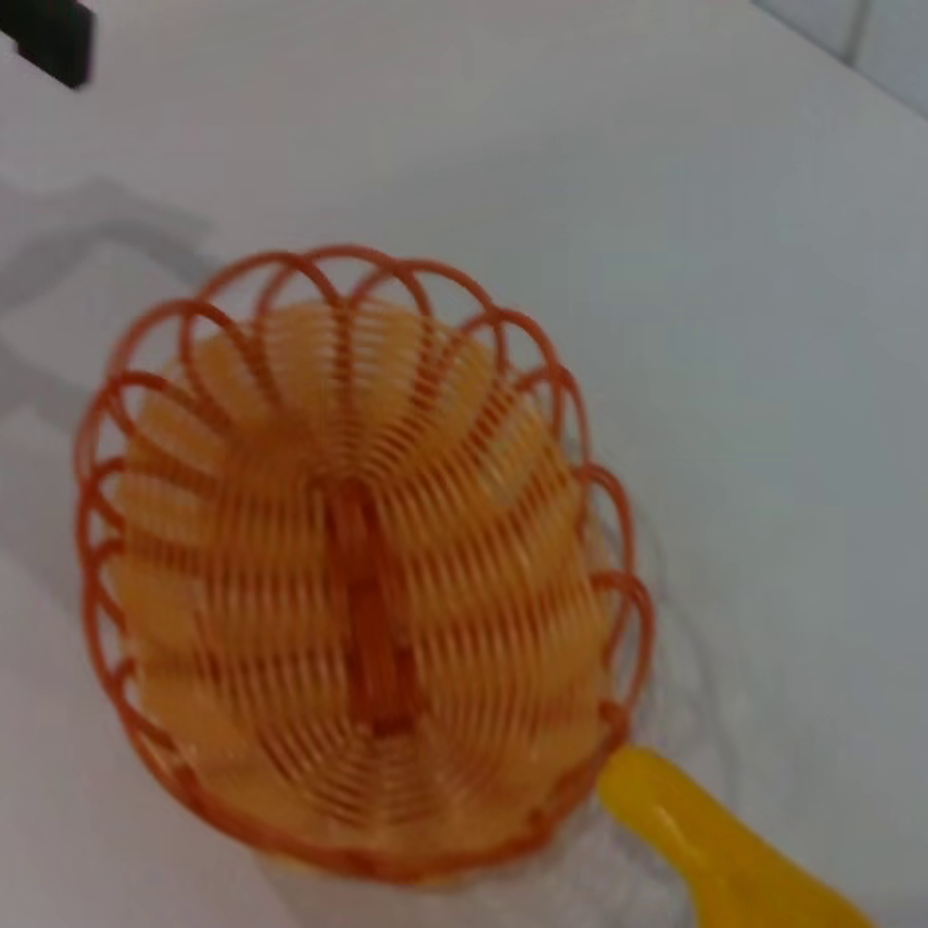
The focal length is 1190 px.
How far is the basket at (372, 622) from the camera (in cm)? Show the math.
Real span ≈ 14.1 cm
Opposite edges: (85, 626), (626, 502)
Span in the image = sqrt((626 - 85)^2 + (626 - 502)^2) = 555 px
Distance from the camera = focal length * real span / span in the image = 1190 * 14.1 / 555 = 30.2 cm
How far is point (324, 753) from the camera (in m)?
0.270
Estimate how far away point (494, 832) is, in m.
0.252
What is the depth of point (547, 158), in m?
0.429
